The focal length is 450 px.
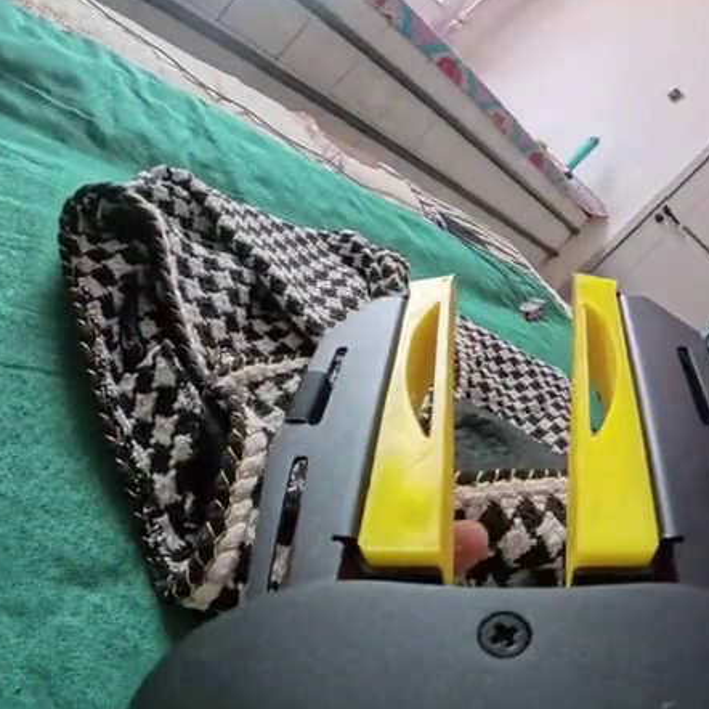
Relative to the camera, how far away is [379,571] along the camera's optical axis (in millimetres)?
72

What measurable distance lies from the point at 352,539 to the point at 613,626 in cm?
4.2

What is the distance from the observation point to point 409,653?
5.1 cm

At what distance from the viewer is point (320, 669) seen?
0.05 meters

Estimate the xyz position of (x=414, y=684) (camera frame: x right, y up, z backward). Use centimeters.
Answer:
(0.4, -3.9, -4.8)

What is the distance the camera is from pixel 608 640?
0.143 feet

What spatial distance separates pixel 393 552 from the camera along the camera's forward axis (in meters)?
0.07

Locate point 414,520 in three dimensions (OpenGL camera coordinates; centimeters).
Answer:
(0.9, -2.7, -7.3)

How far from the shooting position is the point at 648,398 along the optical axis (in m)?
0.07

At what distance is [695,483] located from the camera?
60mm

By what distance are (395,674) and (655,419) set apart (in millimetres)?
61

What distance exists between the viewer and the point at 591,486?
0.219 ft

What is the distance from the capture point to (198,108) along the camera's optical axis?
0.55 meters

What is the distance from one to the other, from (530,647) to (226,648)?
39 millimetres

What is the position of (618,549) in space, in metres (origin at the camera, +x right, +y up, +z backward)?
(0.037, -0.031, -0.058)
